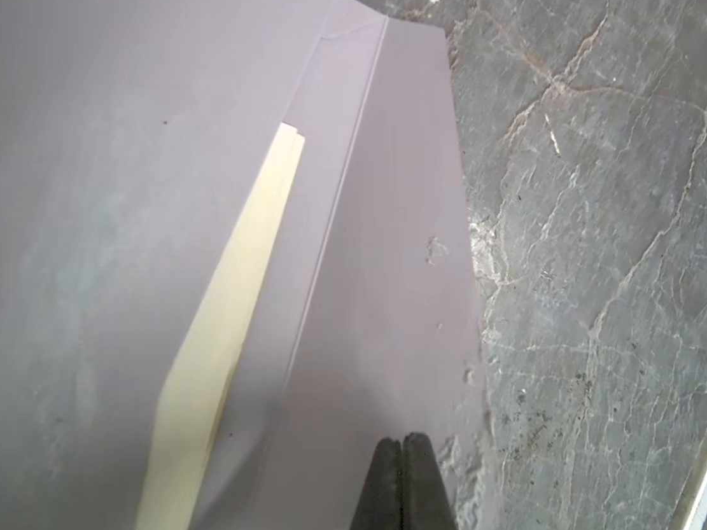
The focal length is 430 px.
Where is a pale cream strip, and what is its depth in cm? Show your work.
Position in the image: (189, 403)
Opposite edges: (172, 365), (229, 382)
Span in pixels = sqrt((229 - 172)**2 + (382 - 365)**2) = 59 px
Physical span ~ 1.4 cm
Distance from the camera = focal length * physical span / span in pixels = 430 * 1.4 / 59 = 10.2 cm
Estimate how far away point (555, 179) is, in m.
0.151
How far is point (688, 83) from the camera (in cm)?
18.0
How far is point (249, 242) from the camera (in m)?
0.110
